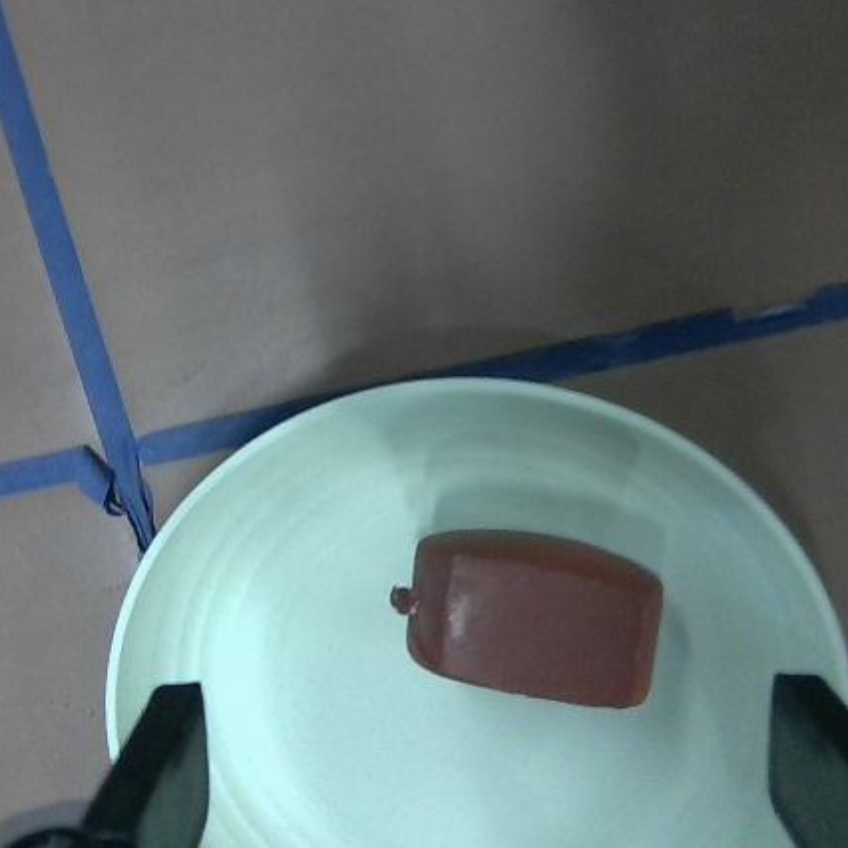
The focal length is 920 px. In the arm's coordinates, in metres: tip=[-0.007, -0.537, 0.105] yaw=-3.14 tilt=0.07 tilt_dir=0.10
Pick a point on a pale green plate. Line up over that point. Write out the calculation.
Pale green plate: at (345, 747)
Where the gripper would land: (480, 589)
Error right in the image ≈ -0.039 m
Error up in the image ≈ -0.063 m
Image right, in the arm's axes = (cos(yaw), sin(yaw)) = (cos(-3.14), sin(-3.14)) = (-1.000, -0.002)
Image up, in the arm's axes = (-sin(yaw), cos(yaw)) = (0.002, -1.000)
Move = error right × image right + error up × image up = -0.039 × (-1.000, -0.002) + (-0.063) × (0.002, -1.000) = (0.039, 0.063) m
Goal = tip + move = (-0.007, -0.537) + (0.039, 0.063) = (0.032, -0.474) m
Distance to move = √(0.039² + 0.063²) = 0.074 m
Lined up already (within 0.02 m)? 0.074 ≥ 0.02, so no
